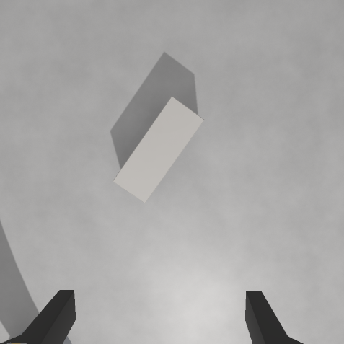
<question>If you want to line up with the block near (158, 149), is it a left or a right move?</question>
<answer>Left.</answer>
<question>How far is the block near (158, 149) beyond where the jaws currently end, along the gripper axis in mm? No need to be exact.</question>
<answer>239 millimetres.</answer>
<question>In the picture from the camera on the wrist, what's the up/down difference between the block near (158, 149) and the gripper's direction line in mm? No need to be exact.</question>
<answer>Up: 47 millimetres.</answer>
